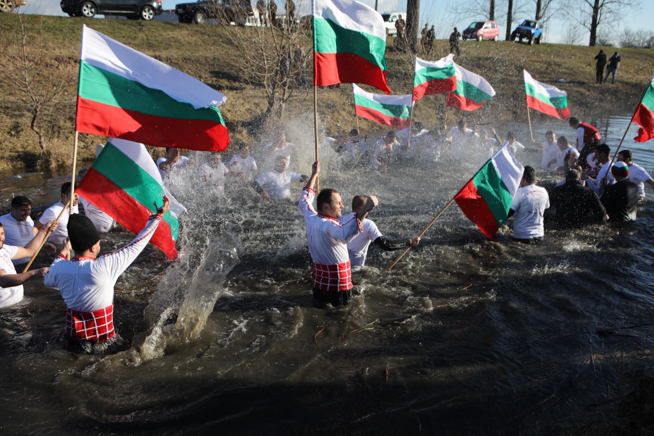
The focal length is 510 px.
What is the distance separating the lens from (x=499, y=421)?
14.3 ft

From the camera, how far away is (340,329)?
596cm

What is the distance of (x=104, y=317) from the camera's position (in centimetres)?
484

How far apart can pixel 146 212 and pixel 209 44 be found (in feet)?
79.9

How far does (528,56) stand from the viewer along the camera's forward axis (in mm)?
38875

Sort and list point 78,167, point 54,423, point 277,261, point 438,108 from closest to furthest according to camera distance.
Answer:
1. point 54,423
2. point 277,261
3. point 78,167
4. point 438,108

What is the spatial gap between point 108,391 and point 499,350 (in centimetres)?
403

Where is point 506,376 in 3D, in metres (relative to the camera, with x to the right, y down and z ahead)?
(1.78, 1.58, 5.03)

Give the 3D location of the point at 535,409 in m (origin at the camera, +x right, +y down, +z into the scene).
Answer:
(1.87, 1.71, 4.53)

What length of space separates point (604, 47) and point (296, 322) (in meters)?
57.1

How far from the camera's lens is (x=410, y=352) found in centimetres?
548

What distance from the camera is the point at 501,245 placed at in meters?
9.09

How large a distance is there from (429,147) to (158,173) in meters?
11.6

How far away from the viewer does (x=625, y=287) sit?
7355 millimetres

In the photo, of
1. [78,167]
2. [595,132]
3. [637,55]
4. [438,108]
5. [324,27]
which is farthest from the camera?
[637,55]

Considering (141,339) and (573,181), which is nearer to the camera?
(141,339)

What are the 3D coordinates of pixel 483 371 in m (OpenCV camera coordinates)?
(1.58, 1.55, 5.13)

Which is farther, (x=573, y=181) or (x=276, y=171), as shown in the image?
(x=276, y=171)

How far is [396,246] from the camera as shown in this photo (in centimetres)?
595

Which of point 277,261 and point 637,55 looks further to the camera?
point 637,55

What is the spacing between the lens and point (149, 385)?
4.86 meters

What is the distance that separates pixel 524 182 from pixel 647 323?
3.26m

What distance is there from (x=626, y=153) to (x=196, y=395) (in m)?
9.70
